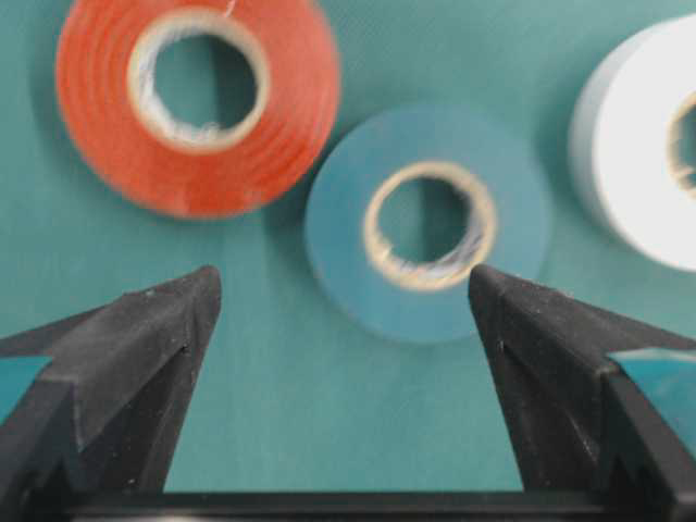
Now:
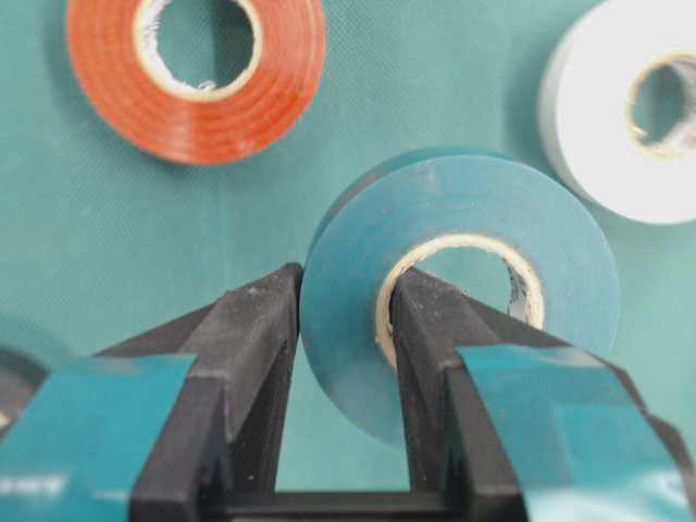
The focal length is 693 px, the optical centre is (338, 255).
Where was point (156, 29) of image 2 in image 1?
[152, 74]
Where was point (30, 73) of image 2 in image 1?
[16, 120]
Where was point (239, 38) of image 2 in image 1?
[243, 81]
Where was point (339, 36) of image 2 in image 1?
[352, 73]
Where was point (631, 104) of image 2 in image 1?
[669, 140]
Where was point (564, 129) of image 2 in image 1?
[601, 170]
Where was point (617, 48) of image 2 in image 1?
[656, 81]
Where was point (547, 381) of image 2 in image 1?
on the gripper
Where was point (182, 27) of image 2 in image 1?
[180, 68]
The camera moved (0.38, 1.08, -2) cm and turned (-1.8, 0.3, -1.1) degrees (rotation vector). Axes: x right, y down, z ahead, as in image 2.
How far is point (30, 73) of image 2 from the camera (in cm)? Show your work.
In image 1: (16, 120)
Lens distortion: small
Corrected for the turn = (16, 120) rotated by (1.8, -0.3, 1.1) degrees = (12, 91)
Shift in x = 12 − 30 = -18 px
Pixels from centre = 12 − 338 = -326 px
Depth = (focal length × move right − pixels from centre × move ahead) / shift = (693 × 0.38 − (-326) × (-2)) / (-18) = (263.34 − 652) / (-18) = -388.66 / (-18) = 21.6 cm
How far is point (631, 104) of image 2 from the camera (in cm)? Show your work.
In image 1: (669, 140)
Lens distortion: small
Corrected for the turn = (669, 140) rotated by (1.8, -0.3, 1.1) degrees = (669, 124)
Shift in x = 669 − 631 = 38 px
Pixels from centre = 669 − 338 = 331 px
Depth = (focal length × move right − pixels from centre × move ahead) / shift = (693 × 0.38 − 331 × (-2)) / 38 = (263.34 − (-662)) / 38 = 925.34 / 38 = 24.4 cm
